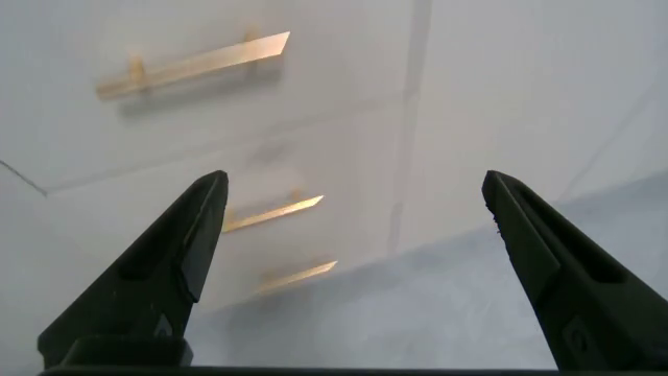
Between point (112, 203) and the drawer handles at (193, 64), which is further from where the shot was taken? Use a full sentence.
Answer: Given the drawer handles at (193, 64) and point (112, 203), the farther one from the lens is point (112, 203).
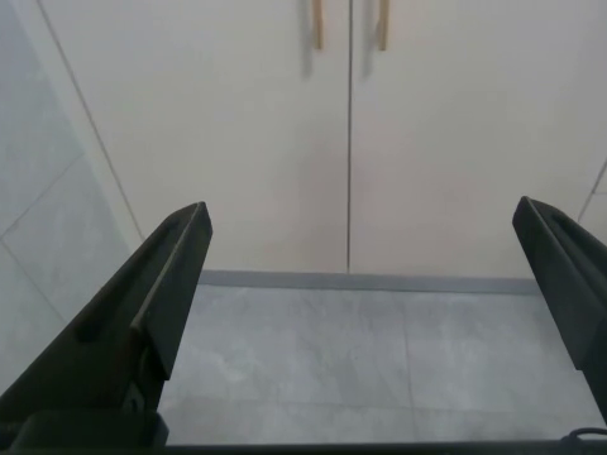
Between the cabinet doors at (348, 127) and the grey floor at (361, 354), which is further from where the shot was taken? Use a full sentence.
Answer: Given the grey floor at (361, 354) and the cabinet doors at (348, 127), the farther one from the lens is the grey floor.
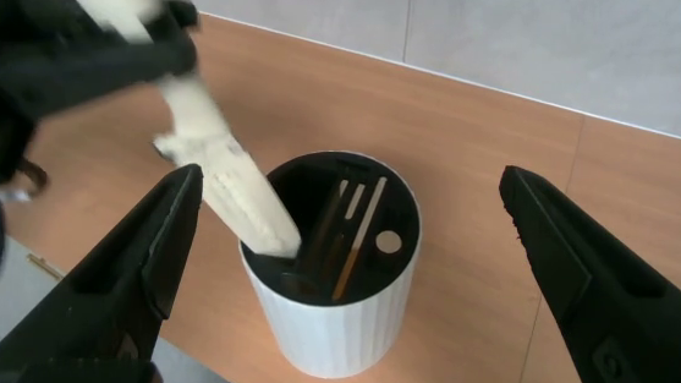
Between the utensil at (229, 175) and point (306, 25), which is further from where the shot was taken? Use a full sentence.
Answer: Given point (306, 25) and the utensil at (229, 175), the farther one from the lens is point (306, 25).
